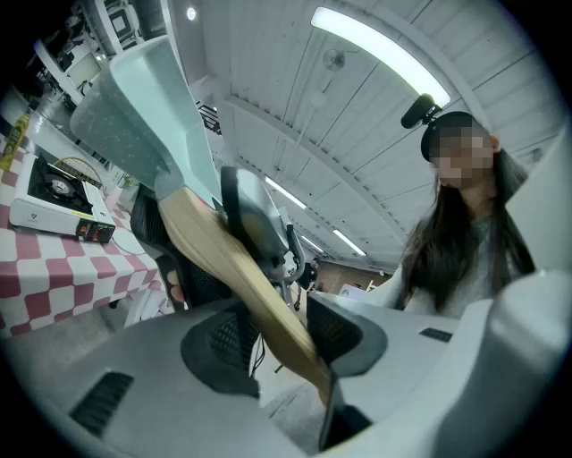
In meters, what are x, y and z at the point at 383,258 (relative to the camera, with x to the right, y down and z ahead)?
(3.002, 0.898, 3.567)

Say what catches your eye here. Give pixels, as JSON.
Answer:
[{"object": "pan", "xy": [142, 98]}]

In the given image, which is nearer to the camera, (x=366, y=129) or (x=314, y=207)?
(x=366, y=129)

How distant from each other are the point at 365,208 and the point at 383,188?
0.684m

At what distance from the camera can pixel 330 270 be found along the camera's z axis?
4.700 m

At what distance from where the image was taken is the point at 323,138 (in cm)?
169.5

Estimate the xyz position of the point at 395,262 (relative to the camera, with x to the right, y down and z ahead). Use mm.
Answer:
(3184, 956, 3242)

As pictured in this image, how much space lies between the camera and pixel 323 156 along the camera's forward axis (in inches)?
75.46

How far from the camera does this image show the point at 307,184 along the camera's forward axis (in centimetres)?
293.9

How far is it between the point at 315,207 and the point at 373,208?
1775 millimetres

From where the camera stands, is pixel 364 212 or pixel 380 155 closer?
pixel 380 155

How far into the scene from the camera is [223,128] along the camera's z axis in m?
2.420

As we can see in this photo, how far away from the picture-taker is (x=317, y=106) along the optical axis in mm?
1300

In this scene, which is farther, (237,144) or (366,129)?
(237,144)

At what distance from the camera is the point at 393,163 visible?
4.423ft

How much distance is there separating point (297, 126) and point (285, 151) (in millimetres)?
678

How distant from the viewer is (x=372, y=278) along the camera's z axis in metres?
3.705

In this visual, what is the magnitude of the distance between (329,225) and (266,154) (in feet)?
8.702
